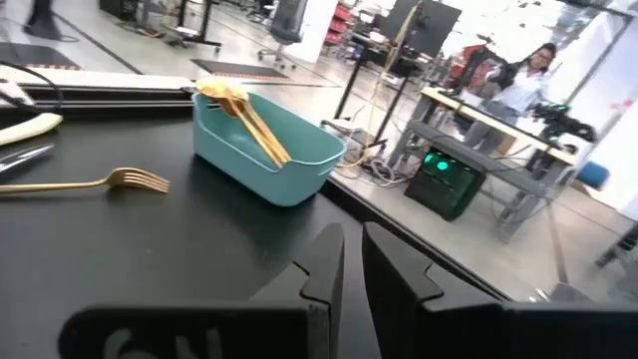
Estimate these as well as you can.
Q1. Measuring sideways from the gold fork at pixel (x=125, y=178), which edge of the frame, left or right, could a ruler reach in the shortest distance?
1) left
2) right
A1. 1)

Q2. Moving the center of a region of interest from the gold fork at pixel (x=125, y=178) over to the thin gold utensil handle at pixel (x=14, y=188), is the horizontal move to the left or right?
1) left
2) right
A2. 1)

